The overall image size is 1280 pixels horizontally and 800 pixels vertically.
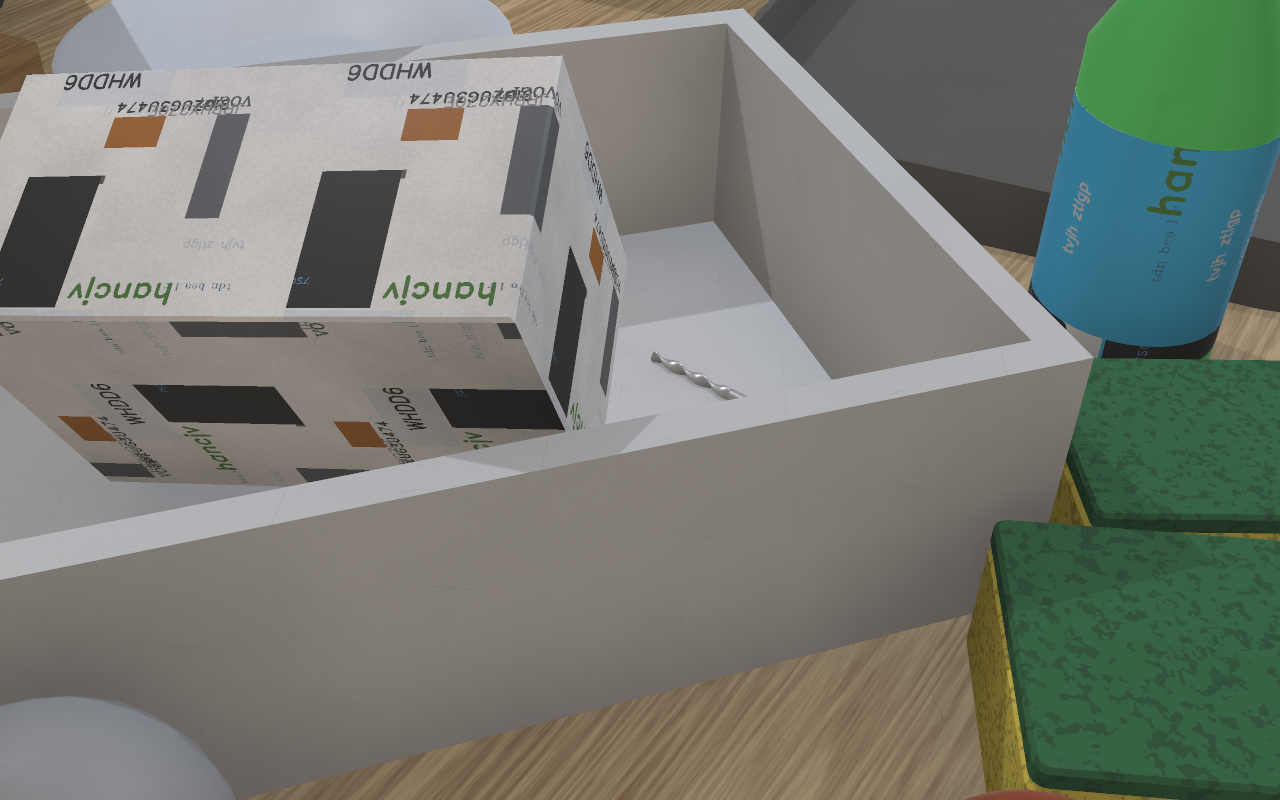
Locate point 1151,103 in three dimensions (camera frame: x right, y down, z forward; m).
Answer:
(0.131, -0.076, 0.361)

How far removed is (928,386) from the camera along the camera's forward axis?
0.298m

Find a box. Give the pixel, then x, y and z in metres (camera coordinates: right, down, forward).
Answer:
(305, 266), at (-0.068, -0.027, 0.286)

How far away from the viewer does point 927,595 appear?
0.339 meters

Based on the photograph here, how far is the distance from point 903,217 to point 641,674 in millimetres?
133

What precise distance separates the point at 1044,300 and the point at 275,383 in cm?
22.8

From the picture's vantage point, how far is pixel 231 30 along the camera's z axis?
0.597 metres

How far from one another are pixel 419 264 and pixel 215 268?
44 millimetres

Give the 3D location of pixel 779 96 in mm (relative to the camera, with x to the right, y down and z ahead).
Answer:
(41, -90, 418)

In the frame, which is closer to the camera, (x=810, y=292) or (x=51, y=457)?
(x=51, y=457)

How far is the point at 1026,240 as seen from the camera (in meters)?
0.480

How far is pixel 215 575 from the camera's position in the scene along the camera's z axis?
262 mm

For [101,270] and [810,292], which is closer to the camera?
[101,270]

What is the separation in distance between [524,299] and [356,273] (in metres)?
0.035

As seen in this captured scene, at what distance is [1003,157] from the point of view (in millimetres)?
533

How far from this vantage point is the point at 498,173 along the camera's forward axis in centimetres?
28.9

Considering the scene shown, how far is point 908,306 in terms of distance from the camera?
0.365 metres
